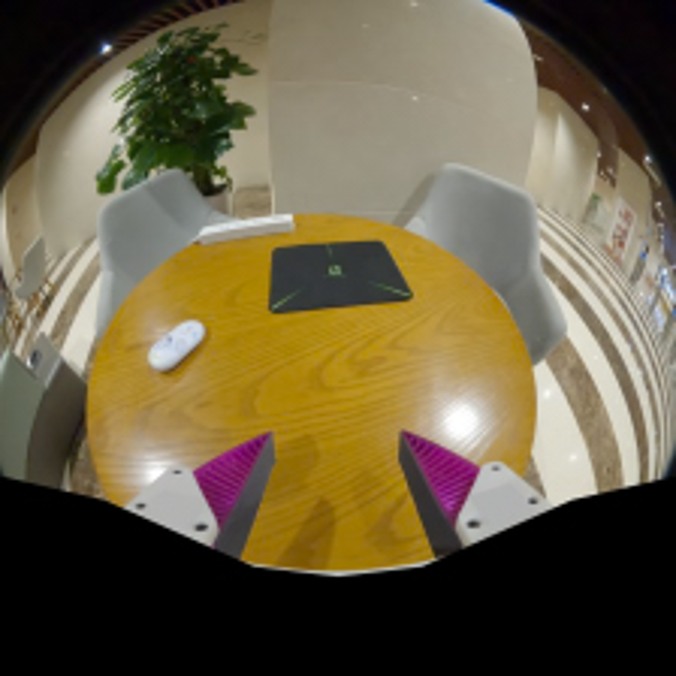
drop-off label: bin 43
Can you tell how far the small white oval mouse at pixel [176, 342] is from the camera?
34.0cm.
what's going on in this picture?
a gripper with two purple-lined fingers is held over a round wooden table with a black mat, a white oval object and a long white item on it, with grey chairs and a leafy plant behind.
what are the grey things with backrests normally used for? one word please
sitting
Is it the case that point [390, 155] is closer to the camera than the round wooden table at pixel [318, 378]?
No.
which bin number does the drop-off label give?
the label says bin 43.
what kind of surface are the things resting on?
they're on a shiny wooden tabletop.
